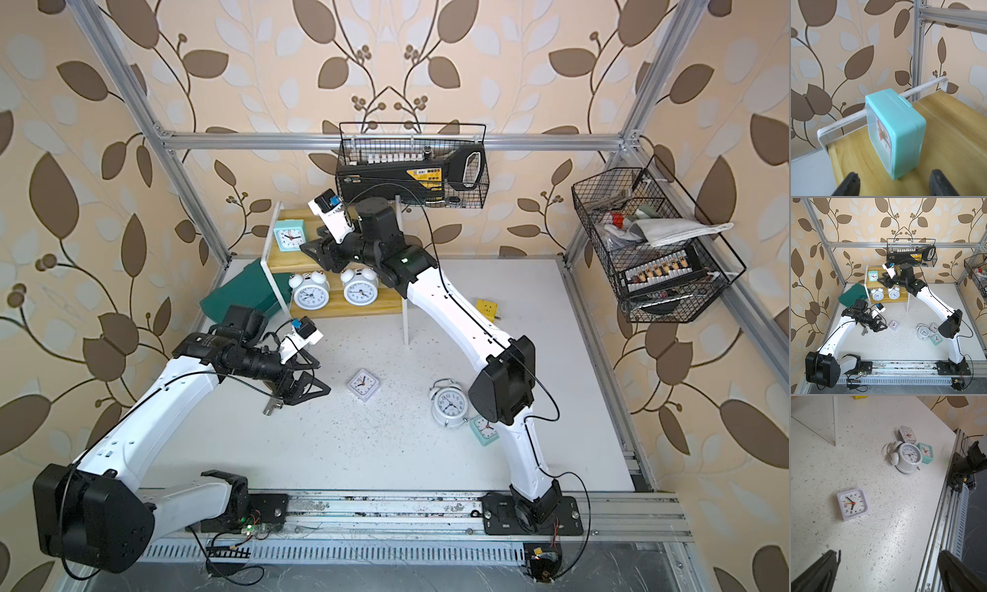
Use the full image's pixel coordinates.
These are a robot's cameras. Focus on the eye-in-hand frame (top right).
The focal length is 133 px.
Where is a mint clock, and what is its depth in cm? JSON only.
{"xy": [896, 135], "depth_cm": 9.8}
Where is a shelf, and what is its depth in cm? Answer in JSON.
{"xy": [966, 152], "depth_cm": 14.7}
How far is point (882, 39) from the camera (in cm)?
50.5
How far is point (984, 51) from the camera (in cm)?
35.0
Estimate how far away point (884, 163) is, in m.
0.14
